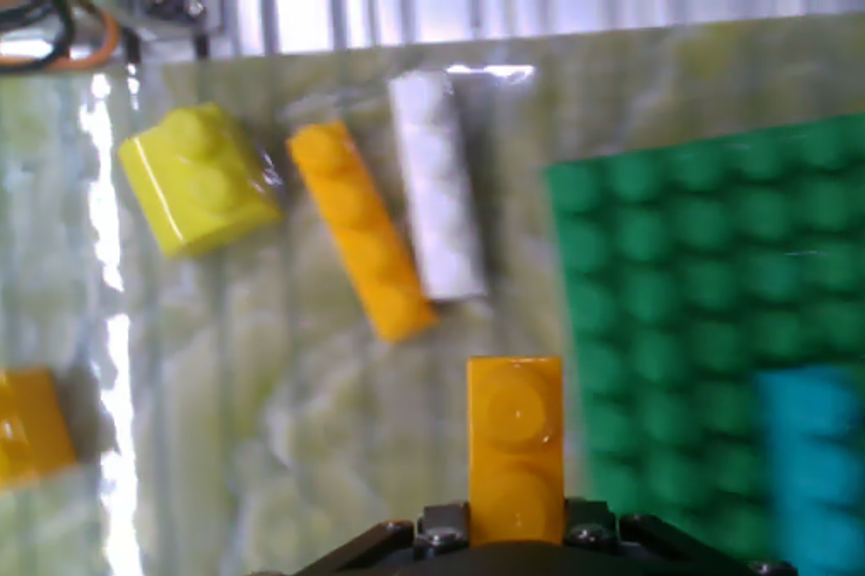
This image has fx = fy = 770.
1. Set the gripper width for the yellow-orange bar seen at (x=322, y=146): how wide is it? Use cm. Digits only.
3.3
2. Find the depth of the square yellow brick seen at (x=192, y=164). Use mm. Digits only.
402
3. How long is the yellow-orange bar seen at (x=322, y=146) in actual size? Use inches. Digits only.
4.8
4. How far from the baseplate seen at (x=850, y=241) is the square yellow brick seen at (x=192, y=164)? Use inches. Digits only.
13.4
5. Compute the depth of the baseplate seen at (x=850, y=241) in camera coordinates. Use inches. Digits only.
15.5
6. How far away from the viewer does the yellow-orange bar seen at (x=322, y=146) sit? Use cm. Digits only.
40.8
